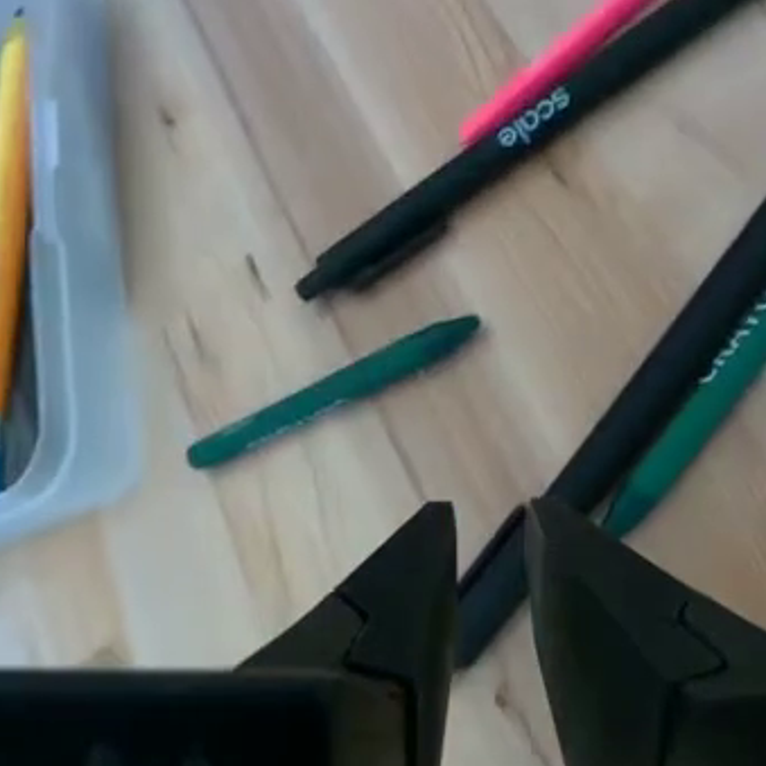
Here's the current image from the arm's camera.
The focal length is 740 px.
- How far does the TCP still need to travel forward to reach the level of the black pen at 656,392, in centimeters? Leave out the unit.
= 4
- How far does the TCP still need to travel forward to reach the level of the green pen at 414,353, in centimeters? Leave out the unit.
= 7
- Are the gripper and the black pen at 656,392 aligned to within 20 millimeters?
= No
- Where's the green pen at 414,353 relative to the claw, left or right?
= left
